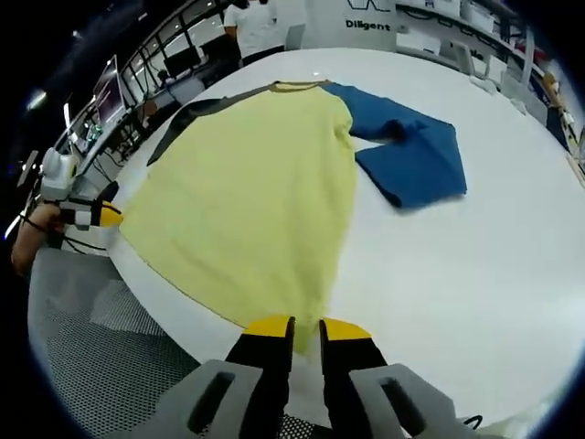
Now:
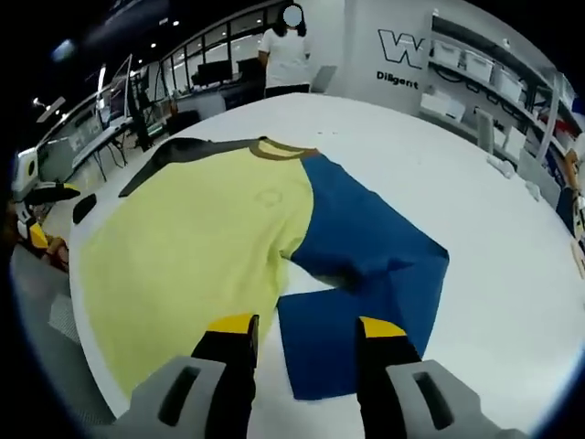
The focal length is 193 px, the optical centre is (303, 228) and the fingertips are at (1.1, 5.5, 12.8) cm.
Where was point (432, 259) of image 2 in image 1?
[442, 126]
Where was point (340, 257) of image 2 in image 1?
[385, 122]
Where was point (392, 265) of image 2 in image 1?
[418, 125]
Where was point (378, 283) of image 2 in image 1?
[414, 137]
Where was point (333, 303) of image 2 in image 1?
[392, 151]
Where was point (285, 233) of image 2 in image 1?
[338, 121]
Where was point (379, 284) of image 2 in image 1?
[415, 138]
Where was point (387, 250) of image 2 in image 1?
[411, 117]
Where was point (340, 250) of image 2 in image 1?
[381, 123]
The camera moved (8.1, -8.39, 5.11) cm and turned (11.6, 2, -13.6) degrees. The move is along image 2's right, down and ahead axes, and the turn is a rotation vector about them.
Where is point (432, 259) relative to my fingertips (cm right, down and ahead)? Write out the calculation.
In image 1: (442, 126)
Lens distortion: too large to triangulate
Estimated depth ≈ 16.0 cm
Right of the camera ≈ 13.0 cm
Down from the camera ≈ 3.1 cm
From the fingertips = (right, down, depth) − fingertips = (13.0, 3.1, 16.0) − (1.1, 5.5, 12.8) = (11.9, -2.4, 3.2) cm
Between the fingers? no
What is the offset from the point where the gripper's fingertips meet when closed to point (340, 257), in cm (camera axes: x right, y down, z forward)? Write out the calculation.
In image 1: (385, 122)
Lens distortion: too large to triangulate
Estimated depth ≈ 17.2 cm
Right of the camera = (x − centre x) × depth ÷ focal length = (340 − 303) × 17.2 ÷ 193 = 3.3 cm
Down from the camera = (y − centre y) × depth ÷ focal length = (257 − 228) × 17.2 ÷ 193 = 2.6 cm
From the fingertips = (right, down, depth) − fingertips = (3.3, 2.6, 17.2) − (1.1, 5.5, 12.8) = (2.2, -2.9, 4.4) cm
Between the fingers? no
